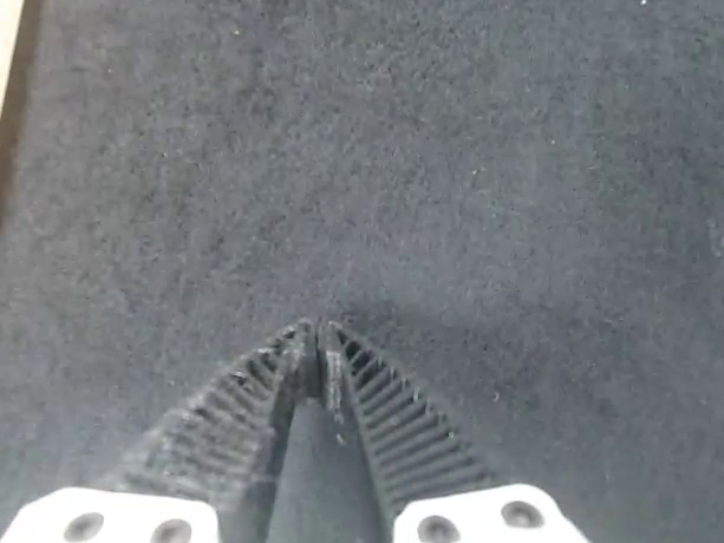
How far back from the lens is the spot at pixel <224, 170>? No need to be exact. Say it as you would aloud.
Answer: fourteen centimetres
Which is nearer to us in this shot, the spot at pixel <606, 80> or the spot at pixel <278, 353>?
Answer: the spot at pixel <278, 353>
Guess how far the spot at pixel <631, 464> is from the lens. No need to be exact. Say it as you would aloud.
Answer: fourteen centimetres
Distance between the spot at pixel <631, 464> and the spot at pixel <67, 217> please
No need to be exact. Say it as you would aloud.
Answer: sixteen centimetres
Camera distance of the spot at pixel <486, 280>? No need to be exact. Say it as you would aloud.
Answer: fourteen centimetres
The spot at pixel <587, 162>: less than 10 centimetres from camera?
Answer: nope
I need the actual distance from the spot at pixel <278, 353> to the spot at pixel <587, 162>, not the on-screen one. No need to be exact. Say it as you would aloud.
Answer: nine centimetres
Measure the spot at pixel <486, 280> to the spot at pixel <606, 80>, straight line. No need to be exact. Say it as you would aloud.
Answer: six centimetres
